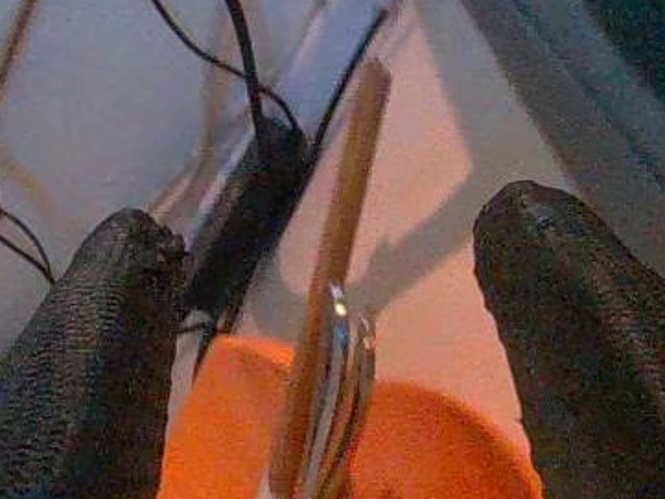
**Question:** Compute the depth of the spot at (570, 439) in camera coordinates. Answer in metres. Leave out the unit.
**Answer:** 0.082

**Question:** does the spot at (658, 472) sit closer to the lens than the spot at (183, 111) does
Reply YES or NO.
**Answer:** YES

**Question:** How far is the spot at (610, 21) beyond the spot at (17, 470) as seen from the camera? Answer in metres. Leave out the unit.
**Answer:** 0.207

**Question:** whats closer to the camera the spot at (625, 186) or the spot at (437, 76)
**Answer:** spot at (625, 186)

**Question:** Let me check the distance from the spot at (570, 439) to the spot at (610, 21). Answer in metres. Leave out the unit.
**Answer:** 0.224

